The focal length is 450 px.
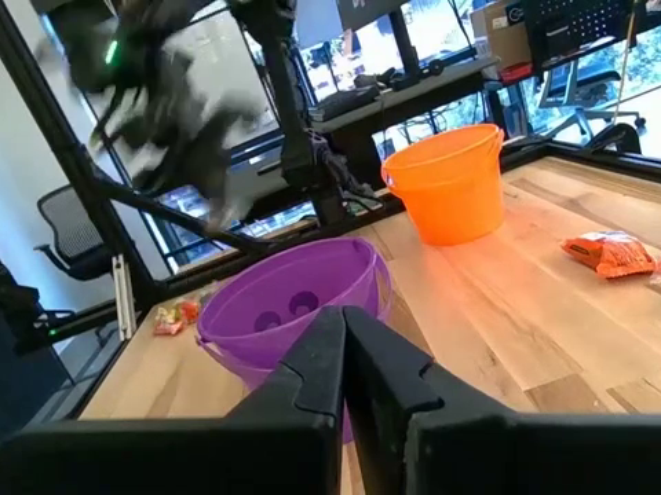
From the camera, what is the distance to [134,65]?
450 mm

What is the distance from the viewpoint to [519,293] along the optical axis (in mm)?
427

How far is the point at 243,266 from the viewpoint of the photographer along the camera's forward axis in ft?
2.542

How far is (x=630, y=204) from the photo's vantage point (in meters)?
0.504

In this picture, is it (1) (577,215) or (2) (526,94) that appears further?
(2) (526,94)

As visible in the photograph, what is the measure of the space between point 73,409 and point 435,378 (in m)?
0.594

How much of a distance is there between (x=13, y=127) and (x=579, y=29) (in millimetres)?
3452

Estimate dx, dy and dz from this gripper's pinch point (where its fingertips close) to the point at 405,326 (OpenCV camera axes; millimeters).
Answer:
(68, 58, 334)

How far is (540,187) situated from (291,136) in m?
0.375

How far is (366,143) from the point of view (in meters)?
1.088

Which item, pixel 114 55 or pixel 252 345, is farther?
pixel 114 55

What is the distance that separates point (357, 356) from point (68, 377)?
3127 mm

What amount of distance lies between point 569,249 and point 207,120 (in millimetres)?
388

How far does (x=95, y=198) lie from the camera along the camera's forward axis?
27.76 inches

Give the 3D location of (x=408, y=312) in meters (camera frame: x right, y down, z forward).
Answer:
(0.079, 0.067, 0.466)

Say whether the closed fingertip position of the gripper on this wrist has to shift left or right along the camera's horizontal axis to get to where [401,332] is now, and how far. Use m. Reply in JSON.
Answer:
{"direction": "right", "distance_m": 0.063}

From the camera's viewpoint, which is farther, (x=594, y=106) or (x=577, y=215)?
(x=594, y=106)

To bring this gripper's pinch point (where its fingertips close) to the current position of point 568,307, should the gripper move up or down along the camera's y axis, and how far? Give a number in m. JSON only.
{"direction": "down", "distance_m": 0.031}

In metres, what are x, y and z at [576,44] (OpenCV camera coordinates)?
(1.150, -0.953, 2.154)

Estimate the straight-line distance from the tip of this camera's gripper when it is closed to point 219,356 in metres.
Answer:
0.220

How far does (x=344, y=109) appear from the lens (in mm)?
1109

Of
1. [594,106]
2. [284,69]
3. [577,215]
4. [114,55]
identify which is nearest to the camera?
[114,55]

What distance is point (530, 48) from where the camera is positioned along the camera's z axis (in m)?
2.190

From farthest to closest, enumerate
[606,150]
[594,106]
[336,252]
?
1. [594,106]
2. [606,150]
3. [336,252]

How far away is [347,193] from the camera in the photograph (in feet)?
2.850

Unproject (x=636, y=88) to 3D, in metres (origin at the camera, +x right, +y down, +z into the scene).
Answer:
(2.322, -1.209, 3.507)

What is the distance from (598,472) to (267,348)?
256mm
